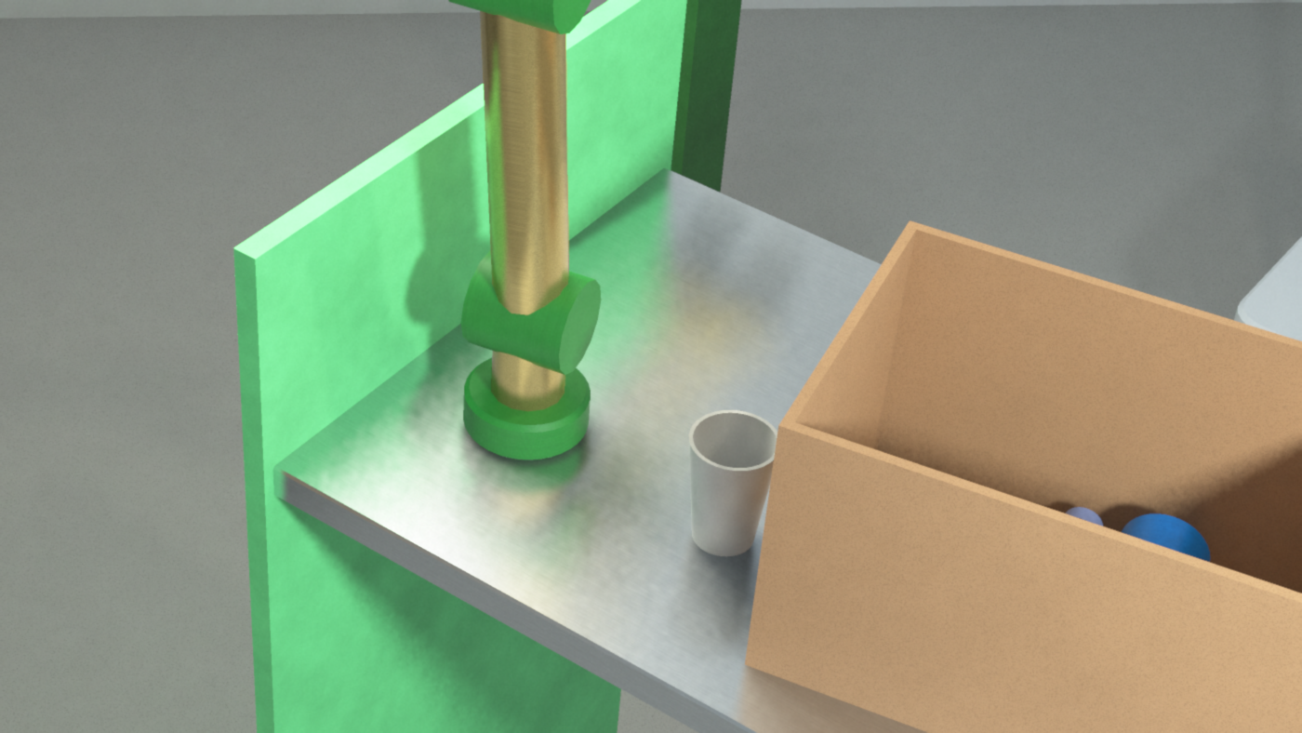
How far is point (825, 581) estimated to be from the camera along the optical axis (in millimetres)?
1551

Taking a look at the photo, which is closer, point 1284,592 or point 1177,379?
point 1284,592

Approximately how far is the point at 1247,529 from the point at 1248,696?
0.267m

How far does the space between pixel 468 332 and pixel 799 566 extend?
33.7cm

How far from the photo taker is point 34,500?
305.0 centimetres

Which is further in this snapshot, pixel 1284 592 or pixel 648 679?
pixel 648 679

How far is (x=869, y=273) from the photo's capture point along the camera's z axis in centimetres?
200.1

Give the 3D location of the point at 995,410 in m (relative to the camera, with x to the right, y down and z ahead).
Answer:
(0.257, 0.033, 1.735)

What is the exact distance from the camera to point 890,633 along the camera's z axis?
1.553m

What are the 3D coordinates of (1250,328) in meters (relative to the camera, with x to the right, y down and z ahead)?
(0.415, -0.026, 1.609)

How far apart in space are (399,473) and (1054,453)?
1.613 feet

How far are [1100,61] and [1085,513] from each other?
2540mm

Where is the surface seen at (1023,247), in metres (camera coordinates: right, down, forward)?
(0.587, -0.187, 3.664)

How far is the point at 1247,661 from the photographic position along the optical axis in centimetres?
144.1

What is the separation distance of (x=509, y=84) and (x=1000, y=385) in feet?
1.443

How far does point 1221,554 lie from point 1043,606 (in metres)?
0.295

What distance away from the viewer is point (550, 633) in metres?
1.656

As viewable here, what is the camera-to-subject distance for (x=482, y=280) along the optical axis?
172.1 cm

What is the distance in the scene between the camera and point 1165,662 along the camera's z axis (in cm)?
146.9

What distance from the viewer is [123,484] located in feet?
10.128
